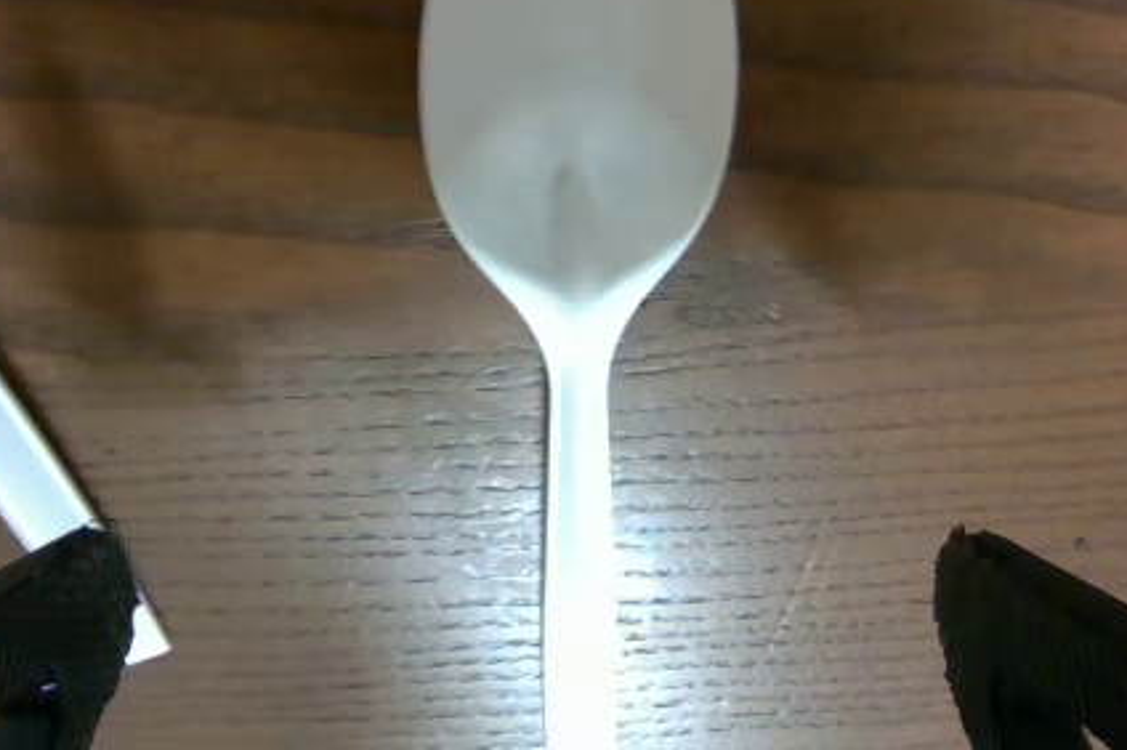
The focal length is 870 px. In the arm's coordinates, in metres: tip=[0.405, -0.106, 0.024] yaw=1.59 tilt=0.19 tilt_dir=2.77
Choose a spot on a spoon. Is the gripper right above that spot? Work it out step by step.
Spoon: at (580, 6)
Spot straight below the gripper: (500, 437)
Offset right in the image ≈ 0.008 m
Offset up in the image ≈ 0.061 m
Image right, in the arm's axes = (cos(yaw), sin(yaw)) = (cos(1.59), sin(1.59)) = (-0.019, 1.000)
Image up, in the arm's axes = (-sin(yaw), cos(yaw)) = (-1.000, -0.019)
Move = offset right × image right + offset up × image up = 0.008 × (-0.019, 1.000) + 0.061 × (-1.000, -0.019) = (-0.061, 0.007) m
Goal = tip + move = (0.405, -0.106) + (-0.061, 0.007) = (0.344, -0.099) m
Distance to move = √((-0.061)² + 0.007²) = 0.061 m
Lined up (within 0.02 m)? 0.061 ≥ 0.02, so no
